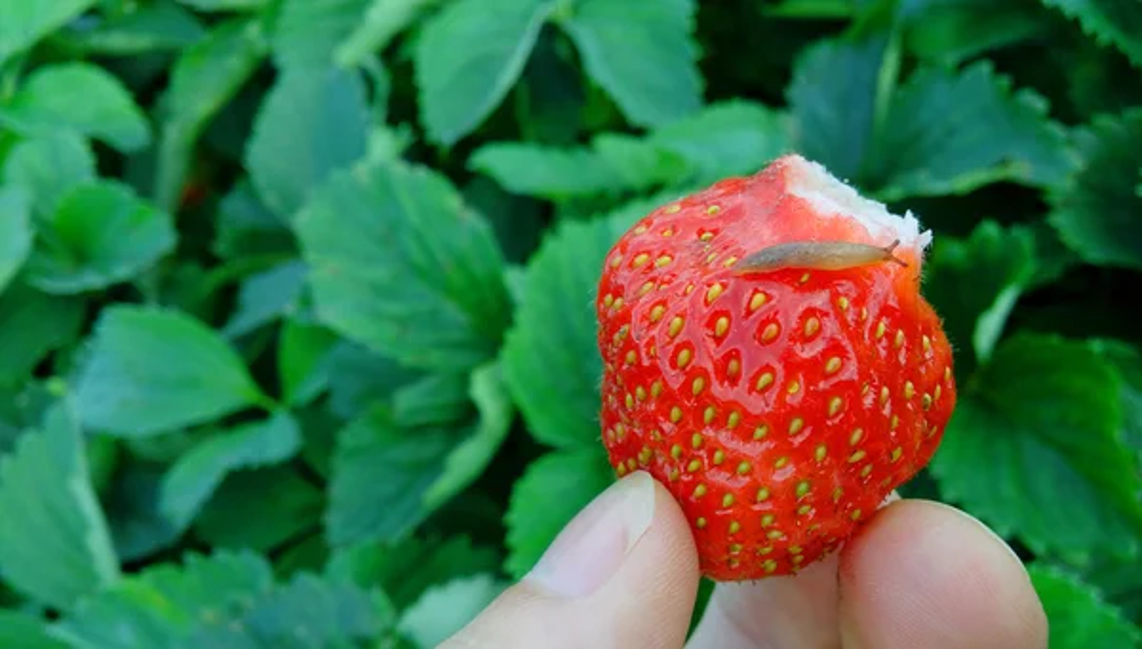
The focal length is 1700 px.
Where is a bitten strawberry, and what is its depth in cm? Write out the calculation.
Location: (771, 362)
Endpoints: (767, 168), (779, 571)
Size in pixels = sqrt((779 - 767)^2 + (571 - 168)^2) = 403 px
True size ≈ 3.7 cm
Distance = focal length * true size / size in pixels = 1700 * 3.7 / 403 = 15.6 cm
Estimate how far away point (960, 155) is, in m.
0.225
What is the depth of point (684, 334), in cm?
15.5
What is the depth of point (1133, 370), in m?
0.209
